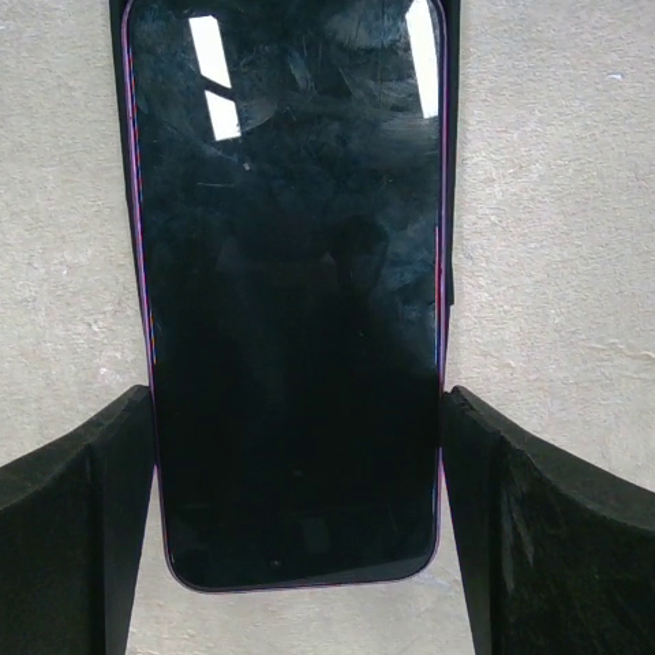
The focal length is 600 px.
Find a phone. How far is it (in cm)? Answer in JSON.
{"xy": [298, 246], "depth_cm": 13.7}
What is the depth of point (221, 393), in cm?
14.2
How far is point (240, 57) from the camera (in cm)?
12.8
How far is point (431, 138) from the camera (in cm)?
13.4
